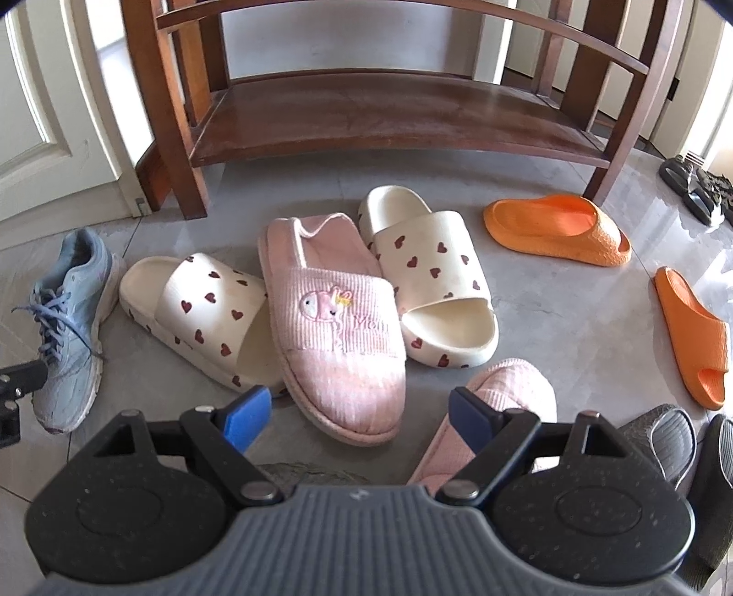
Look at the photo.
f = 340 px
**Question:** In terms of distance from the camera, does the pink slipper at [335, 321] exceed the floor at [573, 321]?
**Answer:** no

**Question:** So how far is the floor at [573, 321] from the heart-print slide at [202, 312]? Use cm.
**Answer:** 40.8 cm

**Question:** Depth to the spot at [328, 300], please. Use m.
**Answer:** 0.263 m

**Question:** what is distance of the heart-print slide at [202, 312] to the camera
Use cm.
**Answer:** 26.0 cm

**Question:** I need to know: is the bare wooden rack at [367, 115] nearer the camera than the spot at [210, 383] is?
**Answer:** no

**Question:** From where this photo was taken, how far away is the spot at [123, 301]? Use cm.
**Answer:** 30.9 cm

